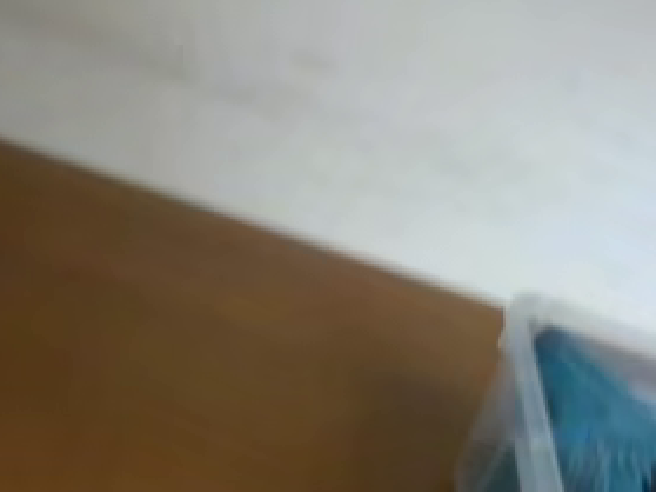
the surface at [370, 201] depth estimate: 722 millimetres.
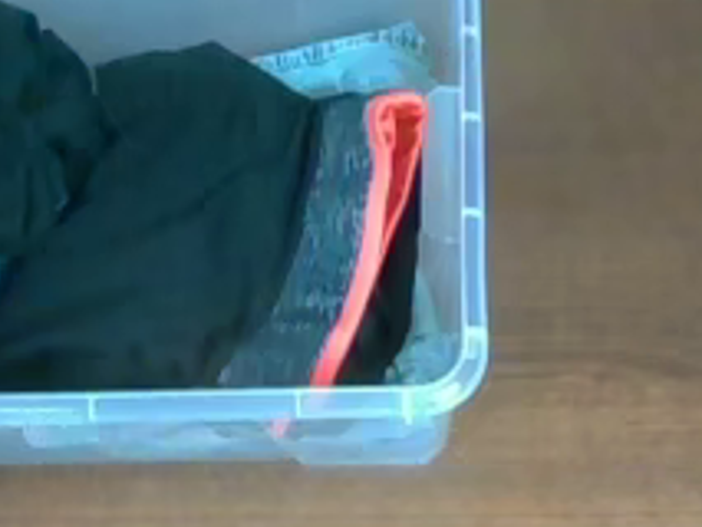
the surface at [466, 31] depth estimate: 499 millimetres.
